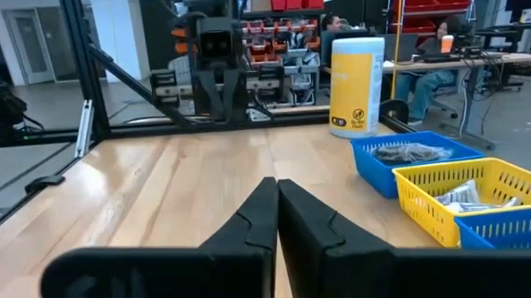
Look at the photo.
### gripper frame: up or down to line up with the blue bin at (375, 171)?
Down.

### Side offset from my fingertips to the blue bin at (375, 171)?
Right: 17.7cm.

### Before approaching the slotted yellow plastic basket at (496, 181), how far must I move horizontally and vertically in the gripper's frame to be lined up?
Right: 32.7cm; down: 13.6cm.

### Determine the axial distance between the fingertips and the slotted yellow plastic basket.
Roughly 25.5cm.

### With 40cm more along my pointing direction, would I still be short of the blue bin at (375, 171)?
No.

